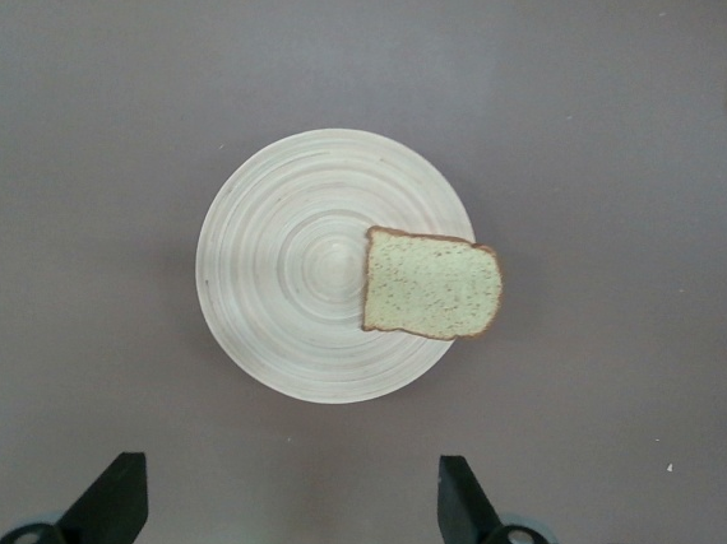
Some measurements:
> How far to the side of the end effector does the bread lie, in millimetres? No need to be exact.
right: 120mm
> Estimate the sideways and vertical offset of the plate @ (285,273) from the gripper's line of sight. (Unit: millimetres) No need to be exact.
left: 37mm; up: 34mm
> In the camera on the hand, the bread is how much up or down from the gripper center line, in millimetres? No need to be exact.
up: 22mm
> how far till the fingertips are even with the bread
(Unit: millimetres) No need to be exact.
358mm
